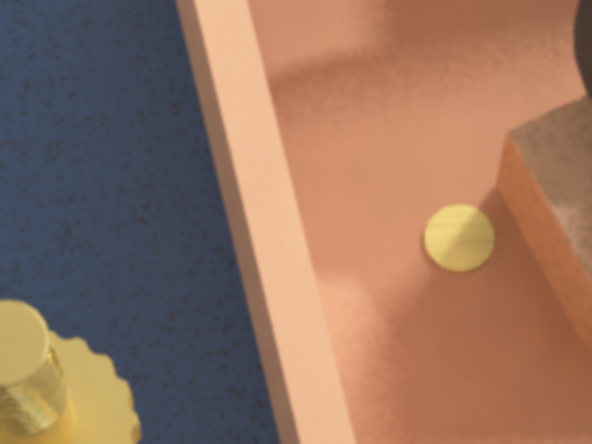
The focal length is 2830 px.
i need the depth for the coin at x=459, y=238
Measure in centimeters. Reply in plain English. About 85.3 centimetres.
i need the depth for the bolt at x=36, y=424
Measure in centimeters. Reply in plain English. About 64.0 centimetres.
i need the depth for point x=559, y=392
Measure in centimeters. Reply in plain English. About 84.2 centimetres.
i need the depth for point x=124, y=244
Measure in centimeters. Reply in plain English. About 86.0 centimetres.
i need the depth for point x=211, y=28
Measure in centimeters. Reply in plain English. About 75.0 centimetres.
